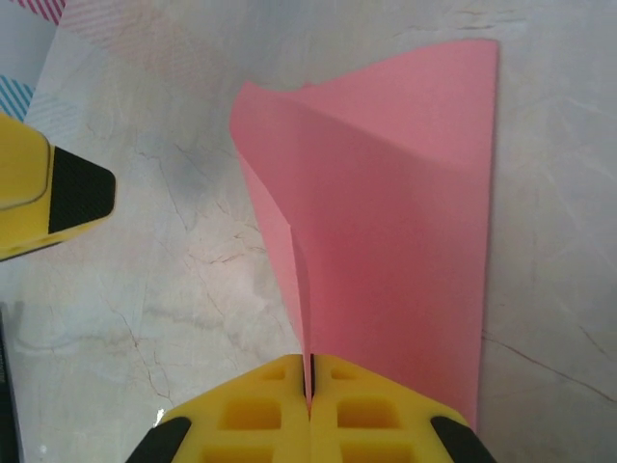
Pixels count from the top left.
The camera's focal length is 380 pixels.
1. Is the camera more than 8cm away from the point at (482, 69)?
yes
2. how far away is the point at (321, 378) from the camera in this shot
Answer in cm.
Its depth is about 7.6cm.
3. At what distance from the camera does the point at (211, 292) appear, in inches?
6.4in, roughly.
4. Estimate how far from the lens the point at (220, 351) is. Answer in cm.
I'd estimate 15.2cm.
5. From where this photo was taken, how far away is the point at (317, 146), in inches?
The depth is 5.4in.
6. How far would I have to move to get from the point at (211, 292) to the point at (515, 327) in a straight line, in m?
I'd say 0.116m.
